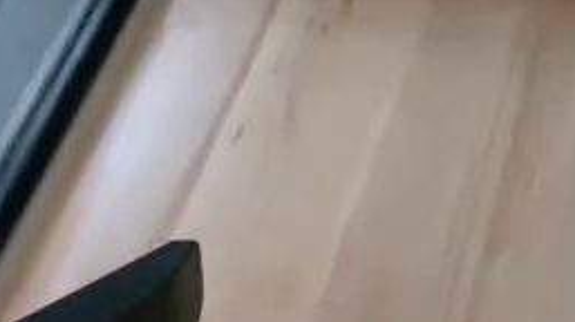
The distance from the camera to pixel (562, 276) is 29 centimeters.
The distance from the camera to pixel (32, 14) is 188 centimeters.
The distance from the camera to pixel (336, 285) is 33 centimeters.
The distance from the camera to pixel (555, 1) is 35 centimeters.
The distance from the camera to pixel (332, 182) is 36 centimeters.
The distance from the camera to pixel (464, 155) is 34 centimeters.
